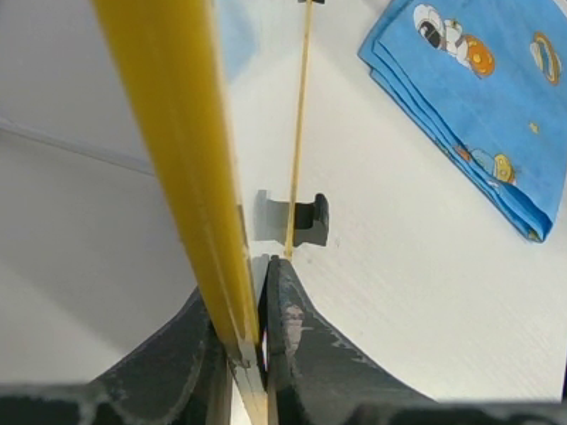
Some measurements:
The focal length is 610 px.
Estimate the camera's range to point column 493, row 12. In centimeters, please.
From where the picture was taken, point column 493, row 12 is about 51.3 centimeters away.
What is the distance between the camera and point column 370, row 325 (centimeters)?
Looking through the camera, point column 370, row 325 is about 31.2 centimeters away.
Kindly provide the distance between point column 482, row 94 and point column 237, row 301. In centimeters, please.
A string stretched from point column 482, row 94 to point column 237, row 301 would measure 41.0 centimeters.
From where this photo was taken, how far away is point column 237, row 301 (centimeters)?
Relative to the camera, point column 237, row 301 sits at a depth of 8.2 centimeters.
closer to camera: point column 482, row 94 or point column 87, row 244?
Point column 482, row 94 and point column 87, row 244 differ in depth, and the closer of them is point column 87, row 244.
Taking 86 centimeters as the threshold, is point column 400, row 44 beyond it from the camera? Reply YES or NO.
NO.
